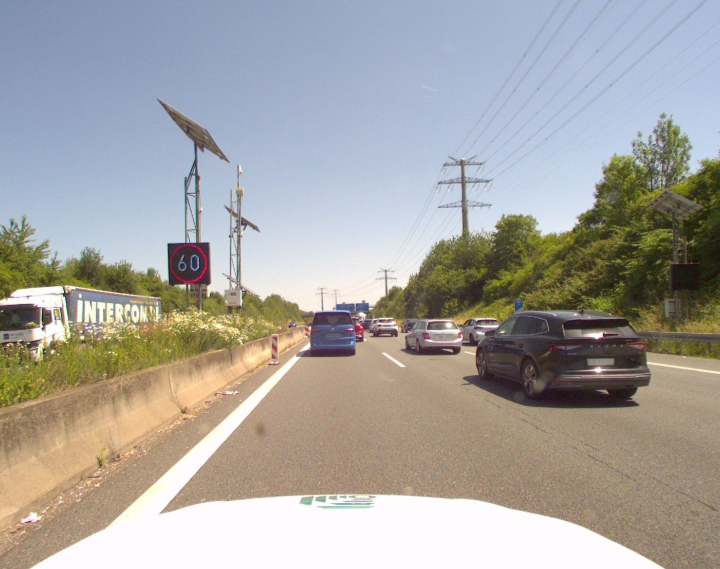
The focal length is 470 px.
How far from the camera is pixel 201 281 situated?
12.5 meters

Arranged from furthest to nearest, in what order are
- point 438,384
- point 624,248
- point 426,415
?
point 624,248 → point 438,384 → point 426,415

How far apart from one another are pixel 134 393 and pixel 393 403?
171 inches

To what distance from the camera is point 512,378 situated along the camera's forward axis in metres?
9.63

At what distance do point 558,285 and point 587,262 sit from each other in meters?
3.36

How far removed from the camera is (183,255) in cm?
1251

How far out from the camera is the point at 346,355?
1968 centimetres

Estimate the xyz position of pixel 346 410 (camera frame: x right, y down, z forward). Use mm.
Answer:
(-248, 2054, 7658)

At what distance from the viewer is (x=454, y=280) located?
69.2m

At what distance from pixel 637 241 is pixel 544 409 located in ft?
89.4

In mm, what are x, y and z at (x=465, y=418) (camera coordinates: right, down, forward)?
(1558, 2005, 7090)

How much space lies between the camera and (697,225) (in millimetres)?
26571

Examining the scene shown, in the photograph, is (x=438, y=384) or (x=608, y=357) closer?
(x=608, y=357)

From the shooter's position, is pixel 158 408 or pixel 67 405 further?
pixel 158 408

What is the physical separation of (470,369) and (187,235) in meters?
8.78

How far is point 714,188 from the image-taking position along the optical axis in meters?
26.5

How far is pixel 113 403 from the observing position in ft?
17.6

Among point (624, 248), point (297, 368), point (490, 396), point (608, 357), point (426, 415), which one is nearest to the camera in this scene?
point (426, 415)

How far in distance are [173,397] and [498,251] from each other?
190 ft

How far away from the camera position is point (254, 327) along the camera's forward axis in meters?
17.3

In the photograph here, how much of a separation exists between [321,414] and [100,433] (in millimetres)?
3308

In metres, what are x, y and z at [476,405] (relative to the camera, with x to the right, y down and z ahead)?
(1.95, 2.04, 8.04)

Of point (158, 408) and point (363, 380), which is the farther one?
point (363, 380)
